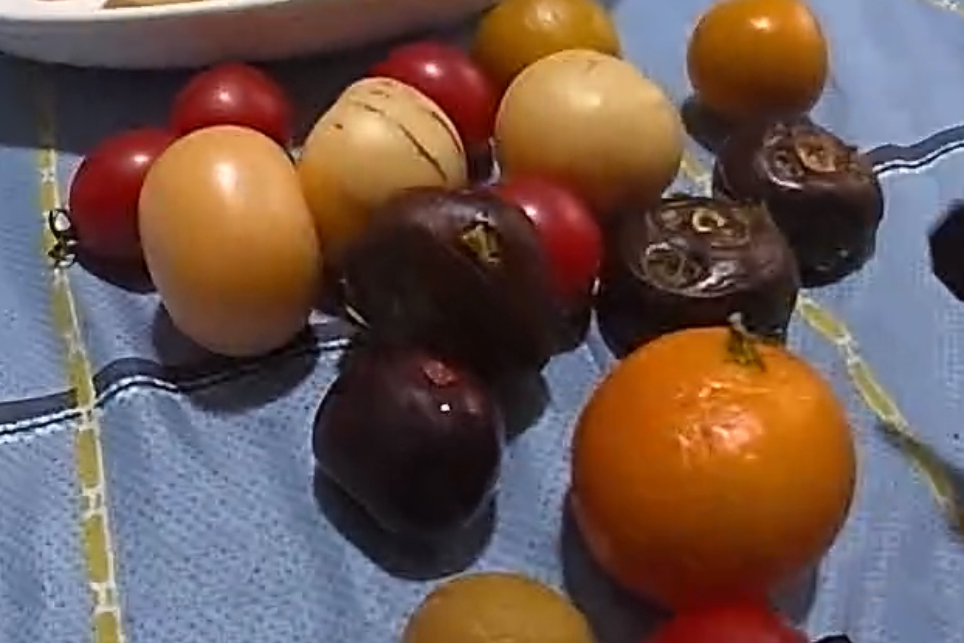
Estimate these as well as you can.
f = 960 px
**How broad is the pale yellow round fruit located at column 581, row 120 in metres?**
0.040 m

